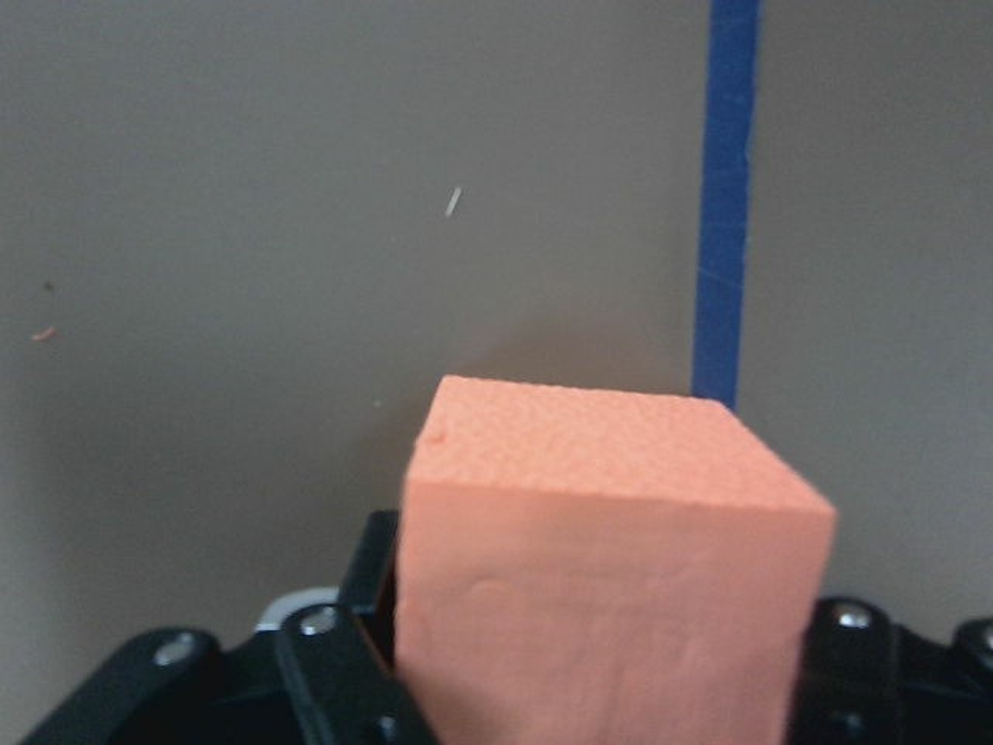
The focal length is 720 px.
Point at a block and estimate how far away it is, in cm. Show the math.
Position in the image: (612, 557)
Endpoints: (398, 556), (815, 592)
Apparent size = √((815 − 398)² + (592 − 556)²) = 419 px
Physical size ≈ 6.3 cm
Distance from the camera = focal length × physical size / apparent size = 720 × 6.3 / 419 = 10.8 cm
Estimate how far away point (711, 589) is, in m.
0.108
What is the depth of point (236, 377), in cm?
17.0
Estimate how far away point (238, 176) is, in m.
0.165
